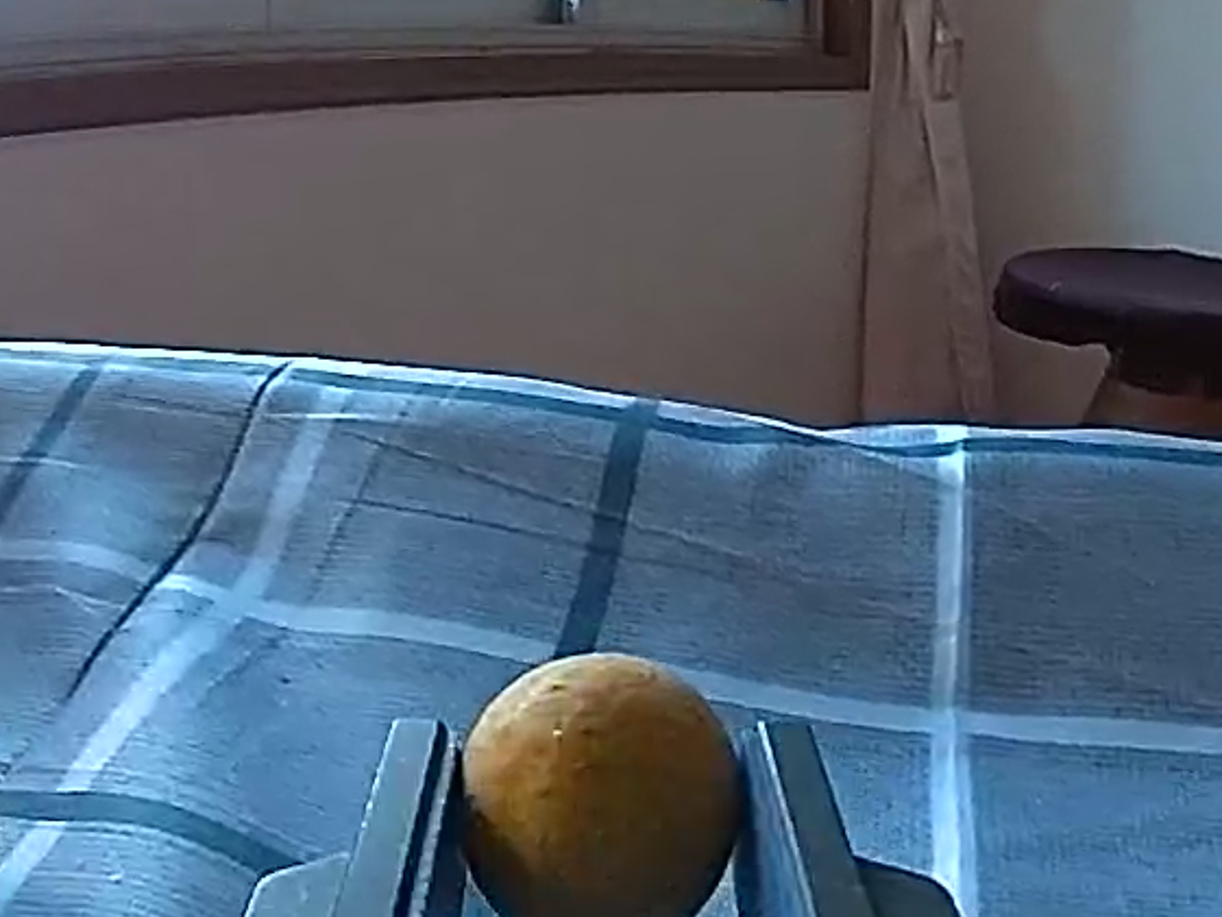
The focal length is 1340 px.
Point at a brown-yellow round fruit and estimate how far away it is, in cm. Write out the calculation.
Pixel: (600, 804)
Edge pixels: (468, 819), (743, 793)
Apparent size = √((743 - 468)² + (819 - 793)²) = 276 px
Physical size ≈ 2.3 cm
Depth = focal length × physical size / apparent size = 1340 × 2.3 / 276 = 11.2 cm
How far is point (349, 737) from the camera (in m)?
0.340
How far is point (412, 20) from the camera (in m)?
1.689
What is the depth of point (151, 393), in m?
0.467
